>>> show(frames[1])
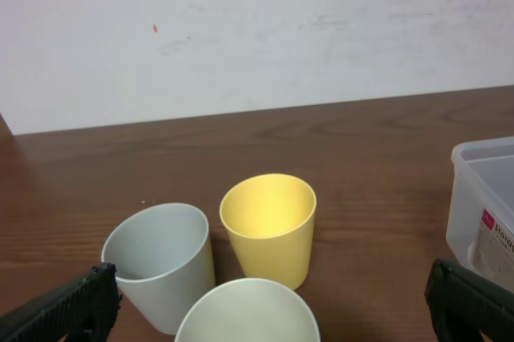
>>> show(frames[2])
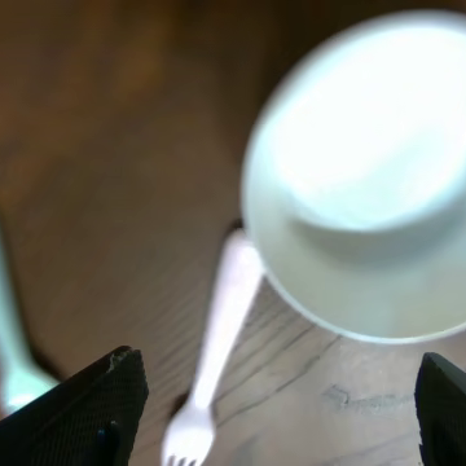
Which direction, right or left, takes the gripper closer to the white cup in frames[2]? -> right
